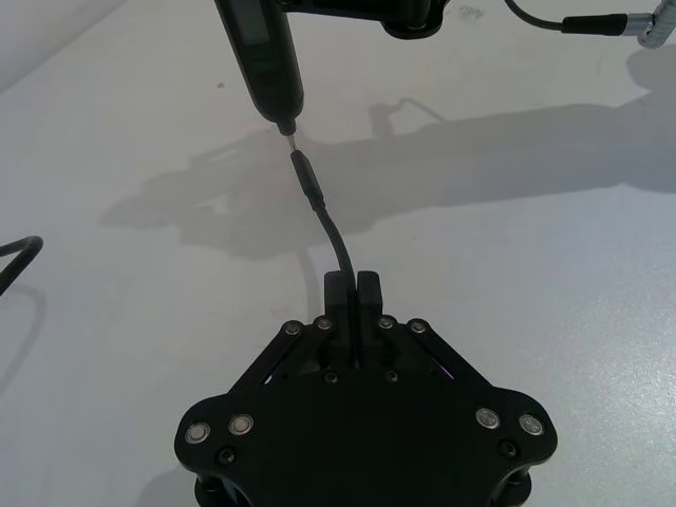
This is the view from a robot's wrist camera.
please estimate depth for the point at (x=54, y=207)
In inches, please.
Roughly 11.8in.
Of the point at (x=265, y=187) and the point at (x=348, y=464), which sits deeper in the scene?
The point at (x=265, y=187).
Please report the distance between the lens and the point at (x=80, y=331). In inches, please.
Roughly 9.7in.
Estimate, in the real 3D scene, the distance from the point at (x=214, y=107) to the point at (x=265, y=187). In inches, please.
Roughly 4.0in.
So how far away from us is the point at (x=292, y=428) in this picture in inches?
Roughly 3.9in.
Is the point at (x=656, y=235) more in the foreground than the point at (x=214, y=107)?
Yes.
